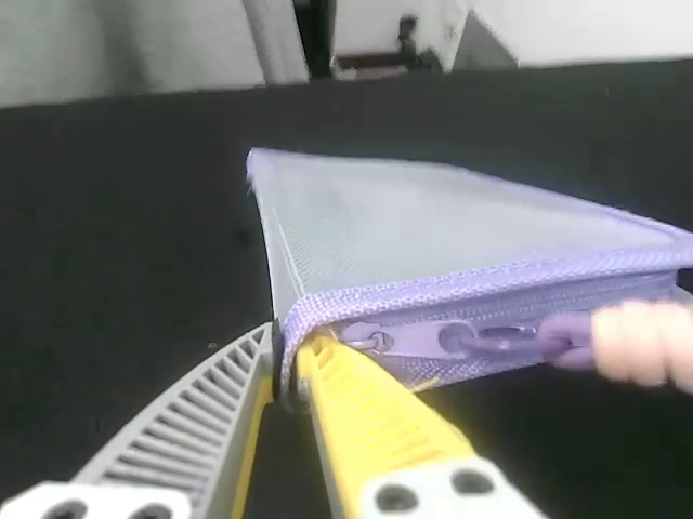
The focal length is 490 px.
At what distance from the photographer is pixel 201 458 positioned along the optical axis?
8.4 cm

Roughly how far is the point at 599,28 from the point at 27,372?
981 mm

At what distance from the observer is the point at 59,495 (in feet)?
0.229

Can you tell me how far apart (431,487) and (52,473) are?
18.9 cm

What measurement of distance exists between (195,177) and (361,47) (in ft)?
4.624

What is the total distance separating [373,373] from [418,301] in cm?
3.5

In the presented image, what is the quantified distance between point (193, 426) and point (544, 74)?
417 millimetres

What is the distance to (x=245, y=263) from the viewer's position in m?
0.277

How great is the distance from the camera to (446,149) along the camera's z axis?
1.141 ft

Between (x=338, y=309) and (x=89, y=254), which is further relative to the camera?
(x=89, y=254)

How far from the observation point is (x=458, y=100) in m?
0.383

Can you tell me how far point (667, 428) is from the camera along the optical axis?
0.729 feet

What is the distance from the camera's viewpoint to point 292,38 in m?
0.608

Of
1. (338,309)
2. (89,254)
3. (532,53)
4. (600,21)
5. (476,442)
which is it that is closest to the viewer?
(338,309)

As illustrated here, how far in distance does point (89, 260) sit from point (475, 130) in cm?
27.2

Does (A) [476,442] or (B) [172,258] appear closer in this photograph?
(A) [476,442]

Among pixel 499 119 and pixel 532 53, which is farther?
pixel 532 53

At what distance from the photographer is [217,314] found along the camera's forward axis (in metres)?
0.254

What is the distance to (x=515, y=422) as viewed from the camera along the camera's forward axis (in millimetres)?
222

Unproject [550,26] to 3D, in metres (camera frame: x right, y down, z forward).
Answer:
(0.432, -0.449, 0.982)

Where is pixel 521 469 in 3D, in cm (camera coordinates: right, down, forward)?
(7.9, 9.2, 20.8)

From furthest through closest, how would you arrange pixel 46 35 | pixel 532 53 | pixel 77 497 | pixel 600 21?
pixel 532 53
pixel 600 21
pixel 46 35
pixel 77 497

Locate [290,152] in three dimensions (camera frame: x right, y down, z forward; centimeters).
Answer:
(-2.9, -6.8, 33.8)
